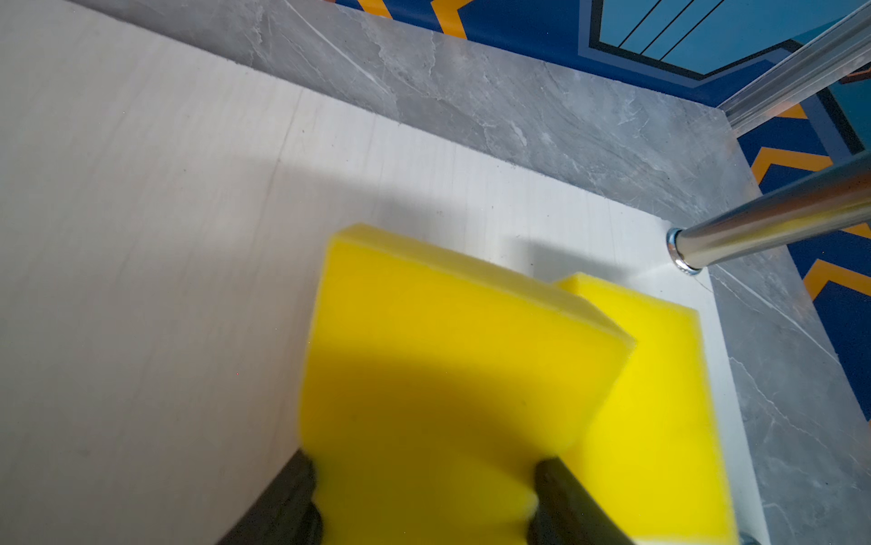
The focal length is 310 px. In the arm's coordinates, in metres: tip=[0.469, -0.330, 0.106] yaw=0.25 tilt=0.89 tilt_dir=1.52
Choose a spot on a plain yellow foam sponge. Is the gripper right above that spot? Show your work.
Plain yellow foam sponge: at (464, 366)
Going straight down, the gripper lands at: (402, 435)
Gap right in the picture ~ -0.004 m
Gap up in the picture ~ 0.018 m
Picture right, in the arm's axes = (cos(yaw), sin(yaw)) = (cos(0.25), sin(0.25)) = (0.969, 0.247)
Picture up, in the arm's axes = (-sin(yaw), cos(yaw)) = (-0.247, 0.969)
Move = gap right * picture right + gap up * picture up = -0.004 * (0.969, 0.247) + 0.018 * (-0.247, 0.969) = (-0.008, 0.016) m
New position = tip + move = (0.469, -0.330) + (-0.008, 0.016) = (0.461, -0.314) m
Length of the move = sqrt((-0.008)**2 + 0.016**2) = 0.018 m
Lined up (within 0.02 m)? 0.018 < 0.02, so yes
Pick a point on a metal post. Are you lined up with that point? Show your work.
Metal post: at (763, 218)
Going straight down, the gripper lands at: (402, 435)
Gap right in the picture ~ 0.182 m
Gap up in the picture ~ 0.094 m
Picture right, in the arm's axes = (cos(yaw), sin(yaw)) = (cos(0.25), sin(0.25)) = (0.969, 0.247)
Picture up, in the arm's axes = (-sin(yaw), cos(yaw)) = (-0.247, 0.969)
Move = gap right * picture right + gap up * picture up = 0.182 * (0.969, 0.247) + 0.094 * (-0.247, 0.969) = (0.153, 0.136) m
New position = tip + move = (0.469, -0.330) + (0.153, 0.136) = (0.622, -0.194) m
Length of the move = sqrt(0.153**2 + 0.136**2) = 0.205 m
Lined up (within 0.02 m)? 0.205 >= 0.02, so no
